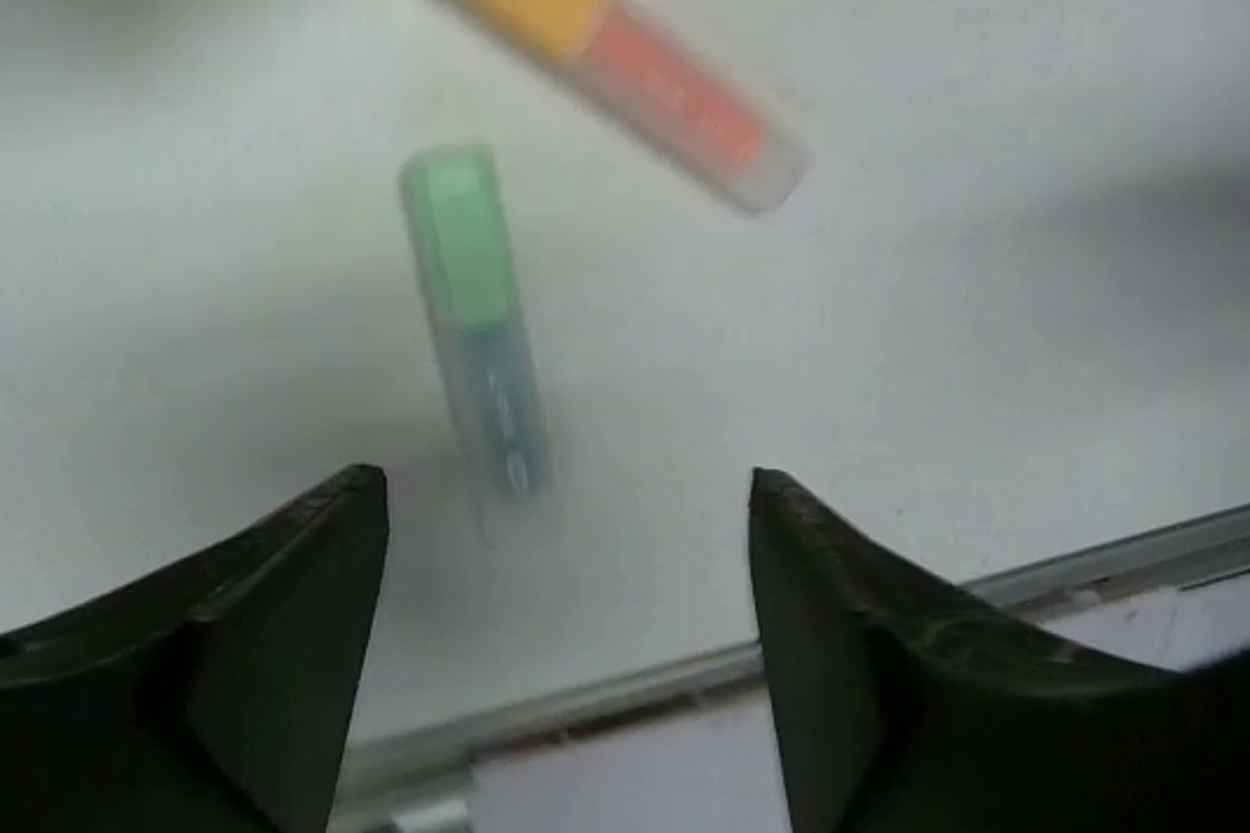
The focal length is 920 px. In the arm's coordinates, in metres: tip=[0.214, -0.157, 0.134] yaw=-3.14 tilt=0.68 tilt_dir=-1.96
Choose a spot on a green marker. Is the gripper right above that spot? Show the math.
Green marker: at (479, 320)
Going straight down, the gripper lands at: (462, 345)
Offset right in the picture ≈ 0.005 m
Offset up in the picture ≈ 0.007 m
Picture right, in the arm's axes = (cos(yaw), sin(yaw)) = (cos(-3.14), sin(-3.14)) = (-1.000, -0.002)
Picture up, in the arm's axes = (-sin(yaw), cos(yaw)) = (0.002, -1.000)
Move = offset right × picture right + offset up × picture up = 0.005 × (-1.000, -0.002) + 0.007 × (0.002, -1.000) = (-0.005, -0.007) m
Target = tip + move = (0.214, -0.157) + (-0.005, -0.007) = (0.209, -0.164) m
Length of the move = √((-0.005)² + (-0.007)²) = 0.009 m
Lined up (within 0.02 m)? 0.009 < 0.02, so yes
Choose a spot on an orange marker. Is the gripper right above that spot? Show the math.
Orange marker: at (615, 50)
Going straight down, the gripper lands at: (462, 345)
Offset right in the picture ≈ 0.041 m
Offset up in the picture ≈ 0.076 m
Picture right, in the arm's axes = (cos(yaw), sin(yaw)) = (cos(-3.14), sin(-3.14)) = (-1.000, -0.002)
Picture up, in the arm's axes = (-sin(yaw), cos(yaw)) = (0.002, -1.000)
Move = offset right × picture right + offset up × picture up = 0.041 × (-1.000, -0.002) + 0.076 × (0.002, -1.000) = (-0.041, -0.076) m
Target = tip + move = (0.214, -0.157) + (-0.041, -0.076) = (0.173, -0.233) m
Length of the move = √((-0.041)² + (-0.076)²) = 0.086 m
Lined up (within 0.02 m)? 0.086 ≥ 0.02, so no
